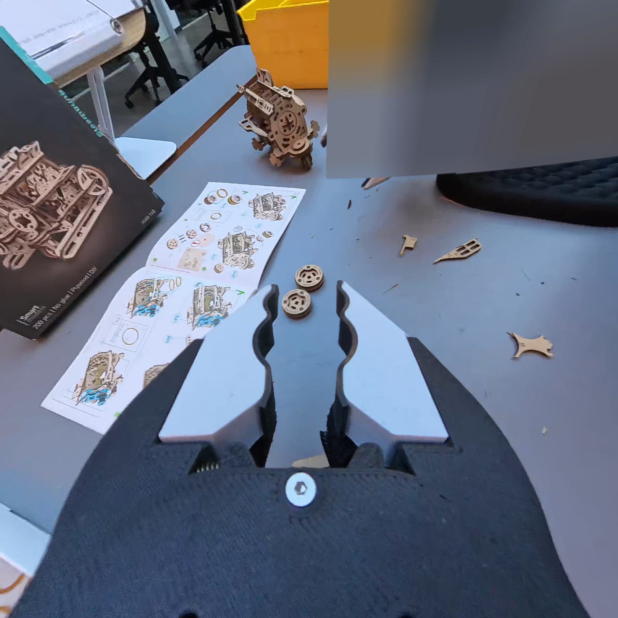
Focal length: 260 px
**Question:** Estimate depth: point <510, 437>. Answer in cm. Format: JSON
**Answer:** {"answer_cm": 16.3}

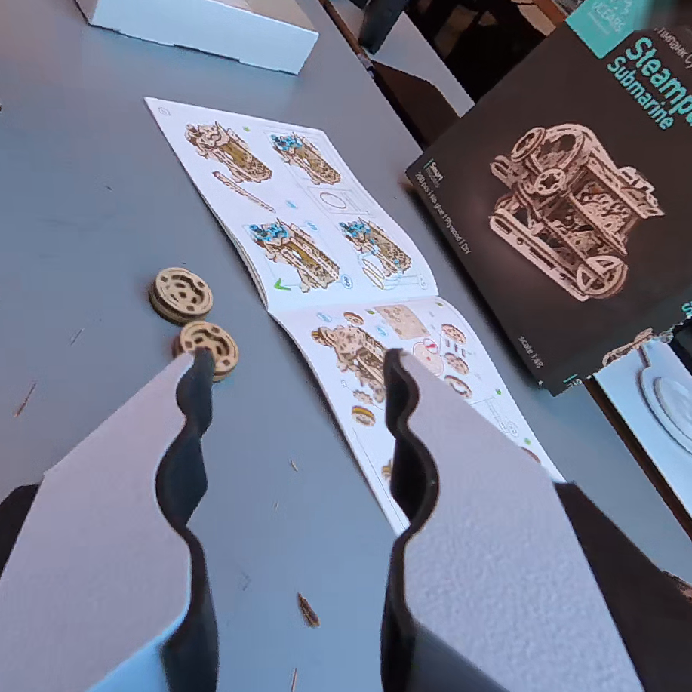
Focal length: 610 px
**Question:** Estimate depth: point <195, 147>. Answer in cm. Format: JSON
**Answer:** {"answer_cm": 34.7}

